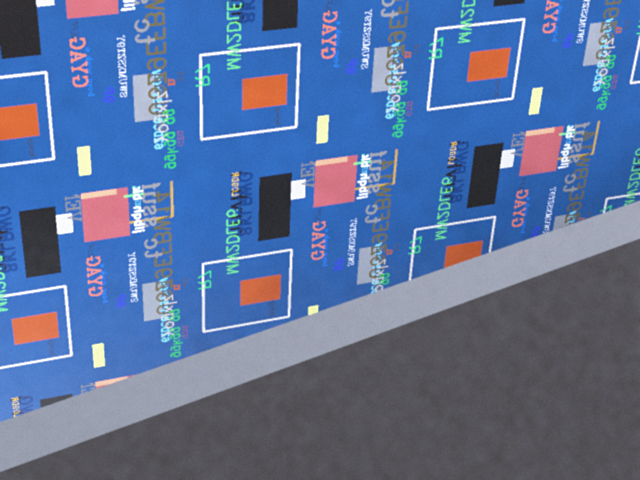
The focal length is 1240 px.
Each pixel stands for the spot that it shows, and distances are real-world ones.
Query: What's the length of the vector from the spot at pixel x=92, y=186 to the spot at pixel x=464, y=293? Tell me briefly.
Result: It's about 227 millimetres.
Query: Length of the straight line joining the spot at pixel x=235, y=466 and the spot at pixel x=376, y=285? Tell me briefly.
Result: Close to 287 millimetres.
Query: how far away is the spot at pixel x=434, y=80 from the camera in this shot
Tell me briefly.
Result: Maybe 627 millimetres.
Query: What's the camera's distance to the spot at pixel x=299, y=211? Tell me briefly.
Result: 645 millimetres from the camera.
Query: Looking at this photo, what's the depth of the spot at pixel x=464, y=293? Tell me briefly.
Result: About 440 millimetres from the camera.
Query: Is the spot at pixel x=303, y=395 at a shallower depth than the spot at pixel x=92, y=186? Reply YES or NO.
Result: YES.
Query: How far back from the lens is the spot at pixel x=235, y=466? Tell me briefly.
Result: The spot at pixel x=235, y=466 sits about 415 millimetres away.
